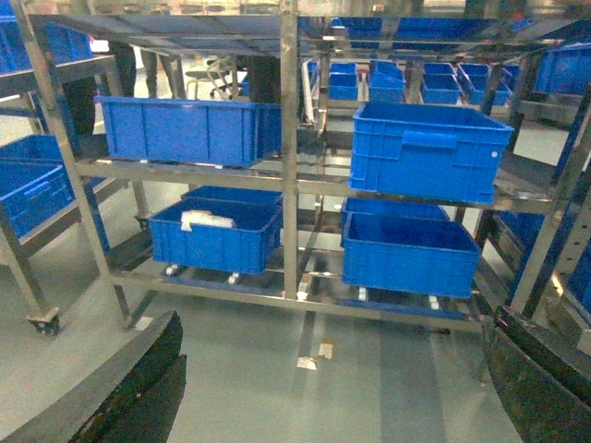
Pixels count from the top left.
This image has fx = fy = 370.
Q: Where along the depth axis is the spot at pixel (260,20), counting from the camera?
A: about 87.0 centimetres
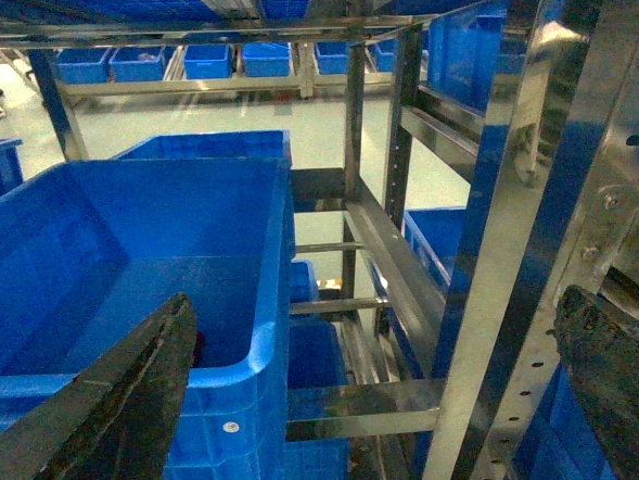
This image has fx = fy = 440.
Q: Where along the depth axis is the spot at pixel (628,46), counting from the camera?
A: about 25.5 centimetres
